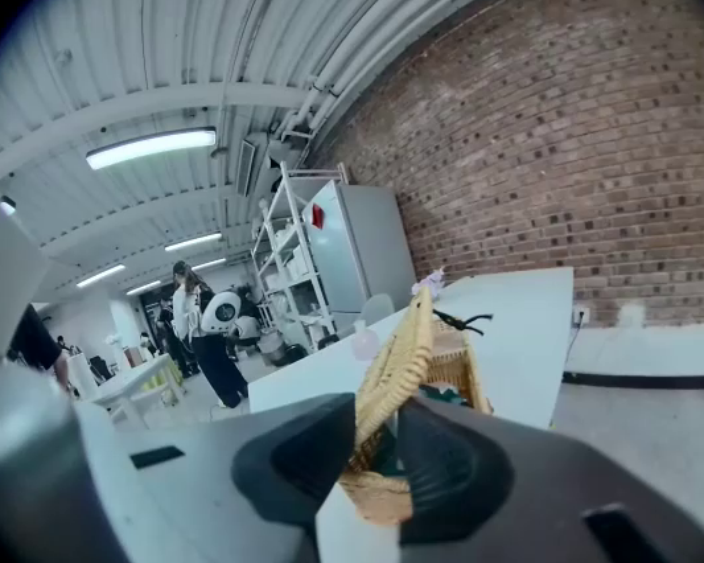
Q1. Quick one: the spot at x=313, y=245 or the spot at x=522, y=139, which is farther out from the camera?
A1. spot at x=313, y=245

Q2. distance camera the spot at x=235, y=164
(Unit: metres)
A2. 2.58

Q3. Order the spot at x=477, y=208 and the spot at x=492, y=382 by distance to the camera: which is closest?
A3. spot at x=492, y=382

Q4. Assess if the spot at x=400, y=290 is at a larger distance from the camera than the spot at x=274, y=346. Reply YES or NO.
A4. NO

